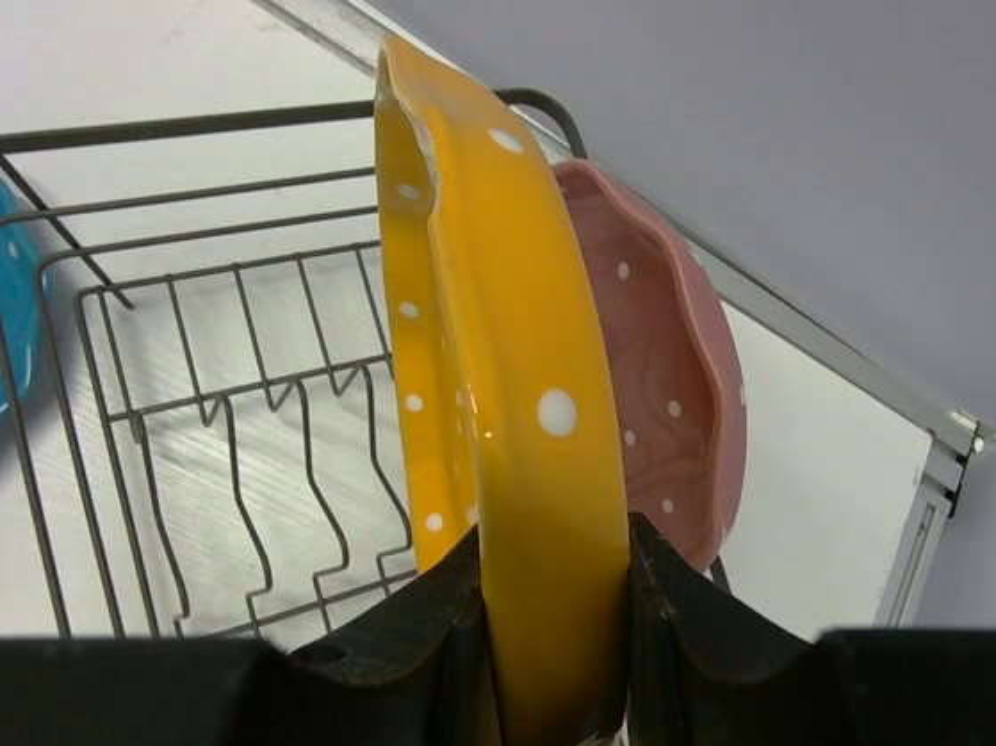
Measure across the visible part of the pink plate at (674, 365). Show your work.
Real size ≈ 12.8 cm
Edge pixels: (630, 191), (711, 559)
Size in the image = √((711 − 630)² + (559 − 191)²) = 377 px
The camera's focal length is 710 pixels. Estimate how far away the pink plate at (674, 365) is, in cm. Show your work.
Distance from the camera = focal length × real size / size in the image = 710 × 12.8 / 377 = 24.1 cm
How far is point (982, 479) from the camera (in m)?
0.50
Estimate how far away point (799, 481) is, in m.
0.44
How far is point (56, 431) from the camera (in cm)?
32.8
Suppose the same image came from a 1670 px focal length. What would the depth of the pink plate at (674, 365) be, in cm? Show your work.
Distance from the camera = focal length × real size / size in the image = 1670 × 12.8 / 377 = 56.7 cm
